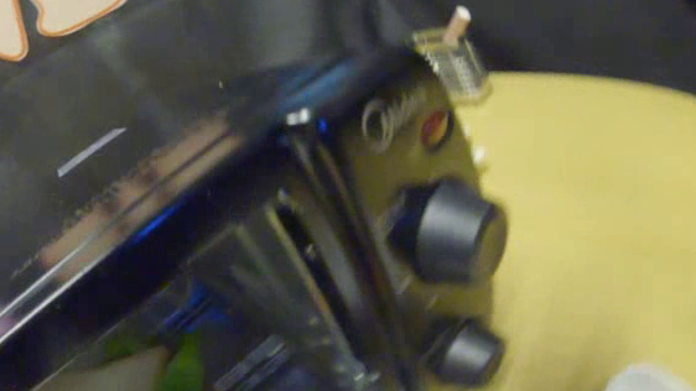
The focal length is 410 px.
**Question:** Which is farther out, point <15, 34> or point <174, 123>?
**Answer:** point <174, 123>

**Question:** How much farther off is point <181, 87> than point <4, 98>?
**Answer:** 165 mm

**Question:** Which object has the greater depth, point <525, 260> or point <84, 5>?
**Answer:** point <84, 5>

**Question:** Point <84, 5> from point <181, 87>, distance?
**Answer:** 196 mm

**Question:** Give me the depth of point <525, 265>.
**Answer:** 263 mm

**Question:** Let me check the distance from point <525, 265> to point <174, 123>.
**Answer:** 474 mm

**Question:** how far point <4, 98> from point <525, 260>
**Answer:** 573 mm

